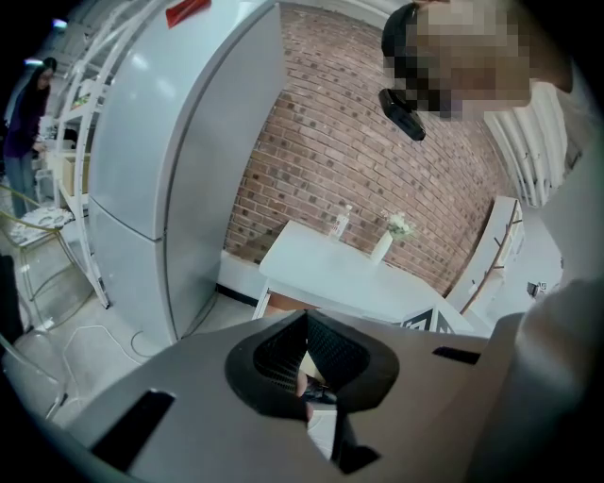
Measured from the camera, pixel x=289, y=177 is 76.9 cm away.
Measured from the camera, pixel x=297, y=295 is 38.0 cm away.
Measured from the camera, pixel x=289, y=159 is 73.6 cm away.
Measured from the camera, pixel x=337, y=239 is 77.2 cm away.
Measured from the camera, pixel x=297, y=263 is 40.2 cm away.
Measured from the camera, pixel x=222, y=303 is 90.8 cm away.
